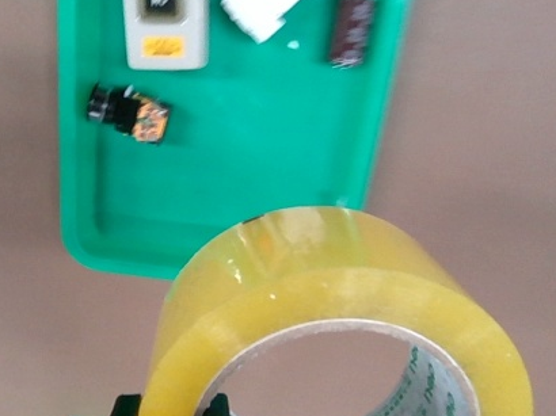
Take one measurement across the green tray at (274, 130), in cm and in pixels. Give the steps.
Physical size ≈ 26.3 cm
Edge pixels: (60, 86), (391, 86)
Size in pixels = 391 − 60 = 331 px
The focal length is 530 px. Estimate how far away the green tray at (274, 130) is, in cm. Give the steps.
Distance from the camera = focal length × physical size / size in pixels = 530 × 26.3 / 331 = 42.1 cm
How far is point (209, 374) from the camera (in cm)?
13.9
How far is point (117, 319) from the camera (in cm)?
55.6
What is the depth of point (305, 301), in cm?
13.3
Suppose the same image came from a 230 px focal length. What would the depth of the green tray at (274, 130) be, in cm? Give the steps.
Distance from the camera = focal length × physical size / size in pixels = 230 × 26.3 / 331 = 18.3 cm
